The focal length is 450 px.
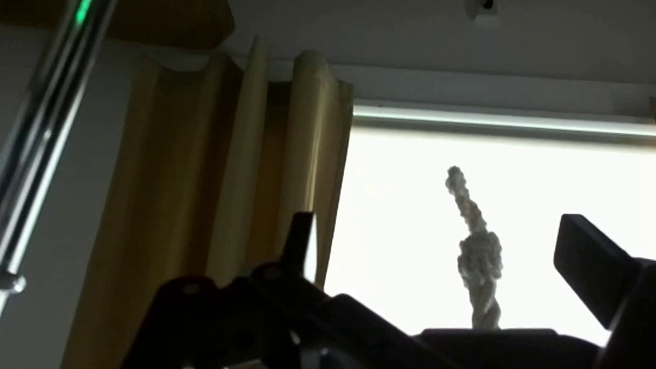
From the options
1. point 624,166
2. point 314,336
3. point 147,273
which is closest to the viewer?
point 314,336

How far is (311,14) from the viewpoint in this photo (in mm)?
1452

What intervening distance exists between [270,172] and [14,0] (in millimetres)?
722

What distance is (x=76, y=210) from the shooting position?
123.8cm

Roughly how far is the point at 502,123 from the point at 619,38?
53.9cm

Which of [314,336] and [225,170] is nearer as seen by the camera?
[314,336]

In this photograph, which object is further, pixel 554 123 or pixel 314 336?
pixel 554 123

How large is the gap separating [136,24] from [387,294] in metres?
0.919

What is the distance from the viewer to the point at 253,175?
1.035m

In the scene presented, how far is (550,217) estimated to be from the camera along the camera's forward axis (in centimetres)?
116.0

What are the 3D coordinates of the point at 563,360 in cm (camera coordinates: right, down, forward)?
(4.6, 3.4, 8.6)

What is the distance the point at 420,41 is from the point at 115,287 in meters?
1.078

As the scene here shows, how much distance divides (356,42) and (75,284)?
3.388 ft

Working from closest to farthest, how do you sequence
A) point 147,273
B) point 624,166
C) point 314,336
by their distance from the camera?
point 314,336, point 147,273, point 624,166

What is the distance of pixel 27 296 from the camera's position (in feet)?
3.822

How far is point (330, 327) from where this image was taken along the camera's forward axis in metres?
0.088

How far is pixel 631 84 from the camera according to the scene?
1.293 meters

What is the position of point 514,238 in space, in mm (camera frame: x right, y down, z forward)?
(483, 141, 1143)

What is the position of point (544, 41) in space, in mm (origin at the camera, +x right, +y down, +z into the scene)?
(679, -450, 1371)

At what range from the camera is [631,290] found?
0.101 m

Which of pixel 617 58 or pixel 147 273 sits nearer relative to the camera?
pixel 147 273

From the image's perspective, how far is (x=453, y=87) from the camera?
4.274 ft

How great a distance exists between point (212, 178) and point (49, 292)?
50.7cm
